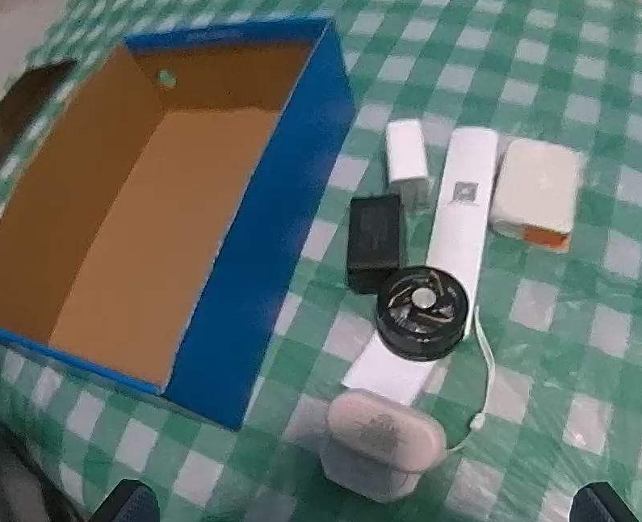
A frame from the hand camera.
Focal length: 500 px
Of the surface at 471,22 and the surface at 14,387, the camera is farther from the surface at 471,22.
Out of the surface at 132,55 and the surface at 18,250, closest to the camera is the surface at 18,250.
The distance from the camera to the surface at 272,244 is 34.3 cm.
